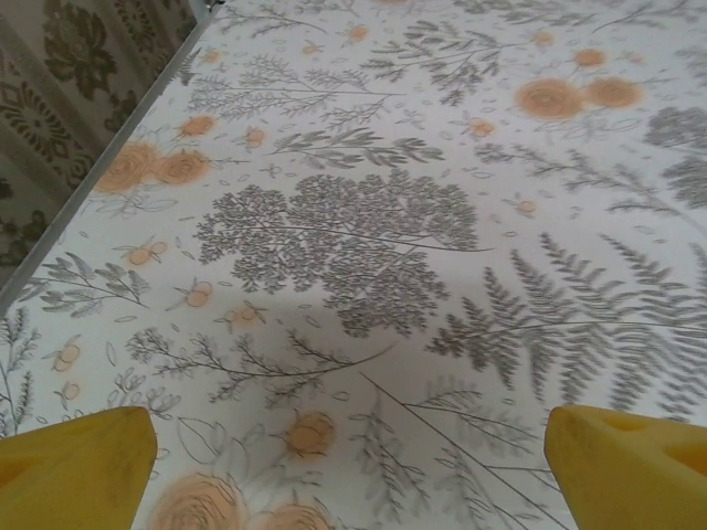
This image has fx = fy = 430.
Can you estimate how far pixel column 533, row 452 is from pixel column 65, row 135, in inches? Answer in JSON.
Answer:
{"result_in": 14.9}
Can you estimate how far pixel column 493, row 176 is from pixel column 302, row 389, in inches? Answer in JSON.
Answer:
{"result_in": 6.3}
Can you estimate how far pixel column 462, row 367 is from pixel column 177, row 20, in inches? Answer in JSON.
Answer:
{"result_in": 17.4}
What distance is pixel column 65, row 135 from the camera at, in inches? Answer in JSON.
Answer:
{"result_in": 13.0}
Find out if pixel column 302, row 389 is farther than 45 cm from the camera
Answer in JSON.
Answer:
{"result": false}
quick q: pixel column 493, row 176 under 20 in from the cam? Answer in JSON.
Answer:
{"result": true}
